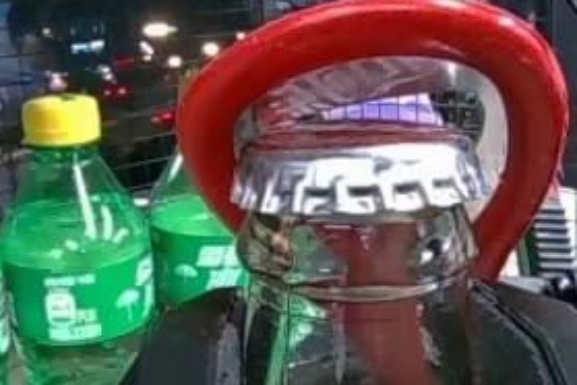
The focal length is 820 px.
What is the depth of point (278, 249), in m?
0.095
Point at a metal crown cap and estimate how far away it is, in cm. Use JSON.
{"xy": [346, 168], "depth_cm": 9.0}
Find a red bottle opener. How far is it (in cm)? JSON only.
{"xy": [257, 77], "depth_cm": 9.3}
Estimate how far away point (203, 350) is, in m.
0.092
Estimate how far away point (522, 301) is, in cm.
9.9
